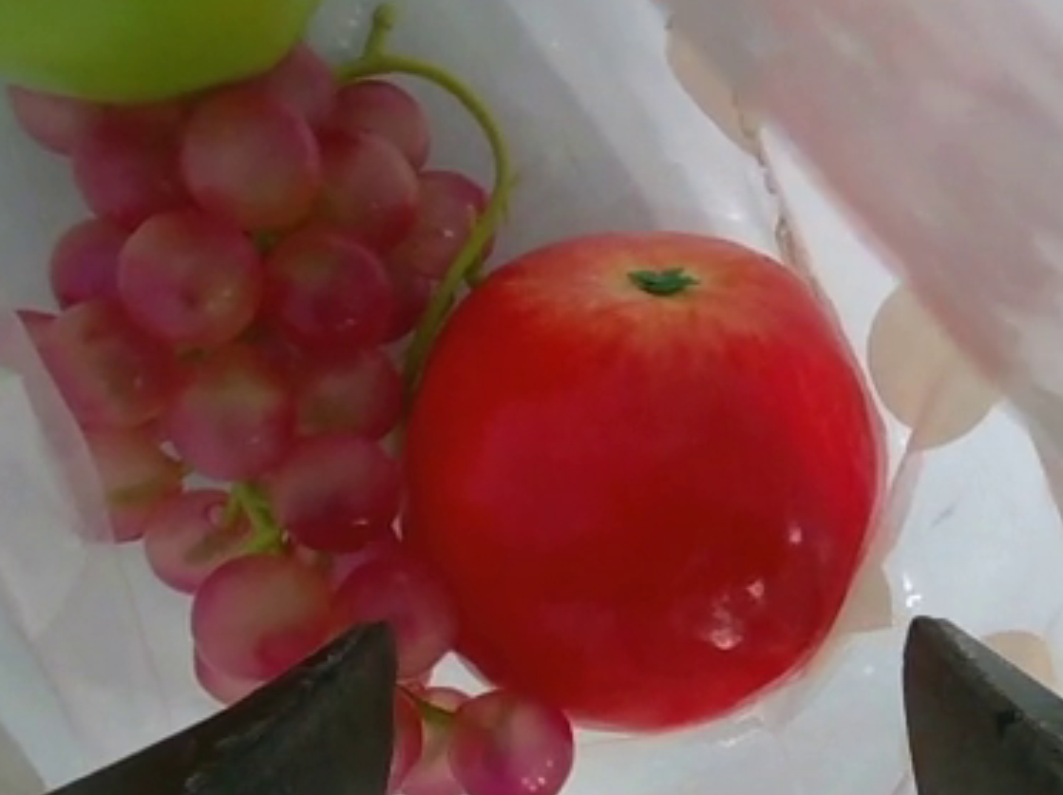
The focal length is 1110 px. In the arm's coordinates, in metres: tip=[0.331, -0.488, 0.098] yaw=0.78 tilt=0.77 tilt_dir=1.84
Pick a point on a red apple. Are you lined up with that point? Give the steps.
Red apple: pixel (639, 477)
Going straight down, the gripper lands at: (631, 629)
Error right in the picture ≈ 0.003 m
Error up in the picture ≈ 0.021 m
Picture right, in the arm's axes = (cos(yaw), sin(yaw)) = (cos(0.78), sin(0.78)) = (0.711, 0.703)
Picture up, in the arm's axes = (-sin(yaw), cos(yaw)) = (-0.703, 0.711)
Move = error right × picture right + error up × picture up = 0.003 × (0.711, 0.703) + 0.021 × (-0.703, 0.711) = (-0.013, 0.017) m
Target = tip + move = (0.331, -0.488) + (-0.013, 0.017) = (0.318, -0.471) m
Length of the move = √((-0.013)² + 0.017²) = 0.021 m
Lined up (within 0.02 m)? 0.021 ≥ 0.02, so no
